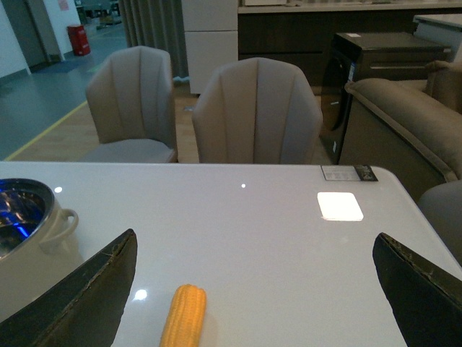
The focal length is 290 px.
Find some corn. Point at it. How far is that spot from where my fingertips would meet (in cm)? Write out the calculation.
Where the fingertips would meet: pixel (253, 241), depth ≈ 10.0 cm
Corn: pixel (184, 318), depth ≈ 38.2 cm
Ahead = object depth − fingertip depth = 38.2 − 10.0 = 28.2 cm
Right of the fingertips ≈ -7.0 cm
Down from the fingertips ≈ 16.6 cm
Straight-line distance = √(ahead² + right² + down²) = √(28.2² + (-7.0)² + 16.6²) = 33.5 cm
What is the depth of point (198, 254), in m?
0.551
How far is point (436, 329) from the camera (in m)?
0.074
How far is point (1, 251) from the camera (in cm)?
47.4
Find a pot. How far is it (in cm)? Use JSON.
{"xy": [29, 246], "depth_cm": 38.3}
